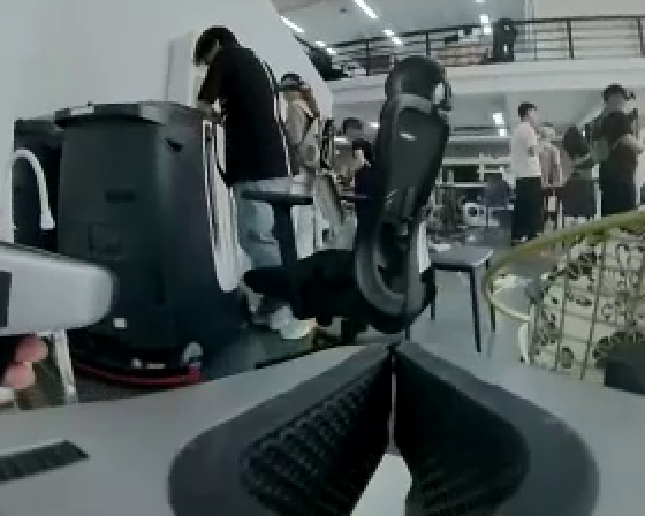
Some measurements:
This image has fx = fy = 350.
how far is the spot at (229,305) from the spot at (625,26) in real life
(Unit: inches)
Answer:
242.9 inches.
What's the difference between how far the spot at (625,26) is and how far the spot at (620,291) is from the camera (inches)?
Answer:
112.5 inches.
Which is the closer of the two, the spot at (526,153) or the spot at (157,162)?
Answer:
The spot at (157,162).
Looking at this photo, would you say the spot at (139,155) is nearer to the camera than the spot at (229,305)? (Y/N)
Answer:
Y.
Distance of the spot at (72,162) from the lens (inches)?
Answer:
46.8 inches.
